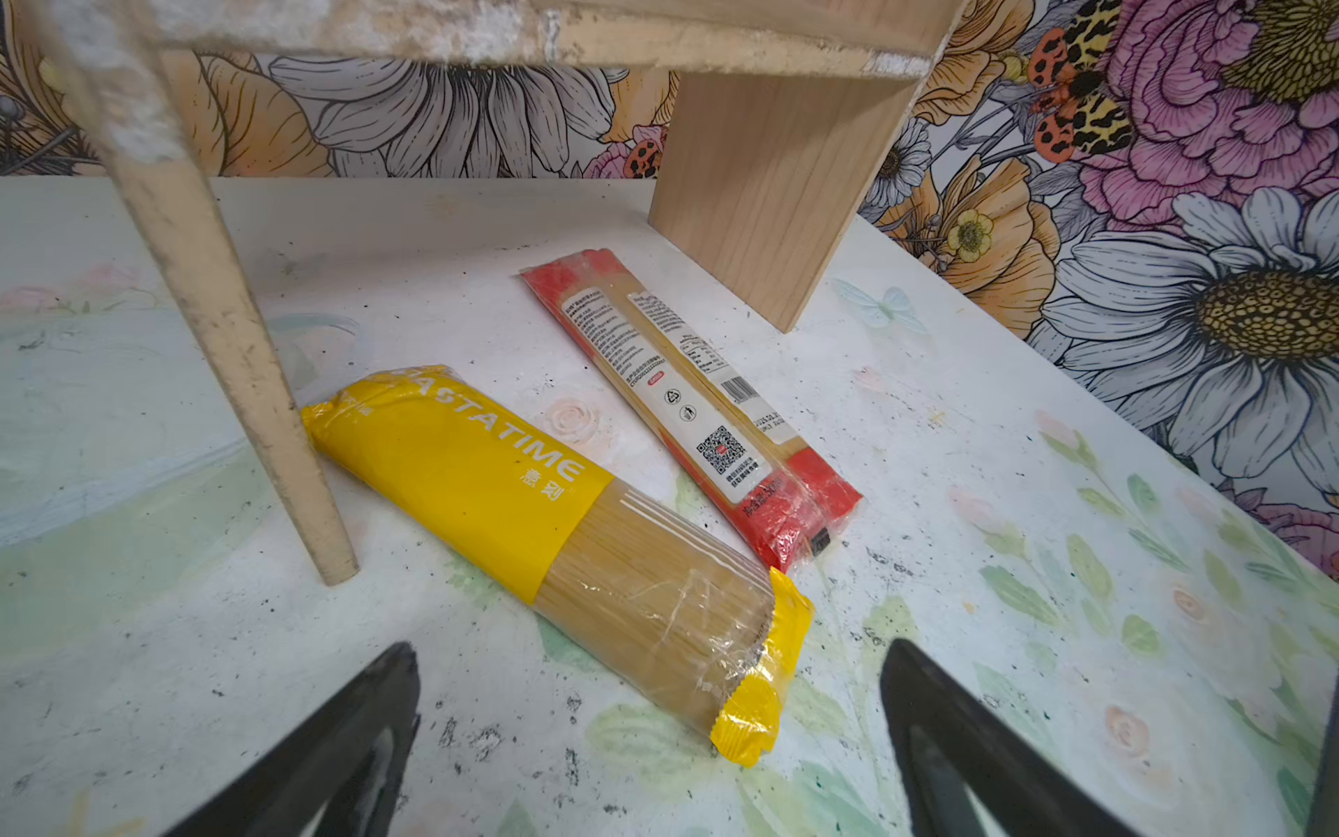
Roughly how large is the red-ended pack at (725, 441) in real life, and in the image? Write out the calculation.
Real size ≈ 28.2 cm
Edges: (548, 263), (828, 544)
Size in pixels = √((828 − 548)² + (544 − 263)²) = 397 px
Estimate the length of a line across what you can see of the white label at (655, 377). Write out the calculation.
Real size ≈ 18.9 cm
Edges: (580, 292), (753, 488)
Size in pixels = √((753 − 580)² + (488 − 292)²) = 261 px
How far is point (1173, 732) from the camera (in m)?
0.28
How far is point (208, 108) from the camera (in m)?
0.38
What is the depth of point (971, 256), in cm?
65.5
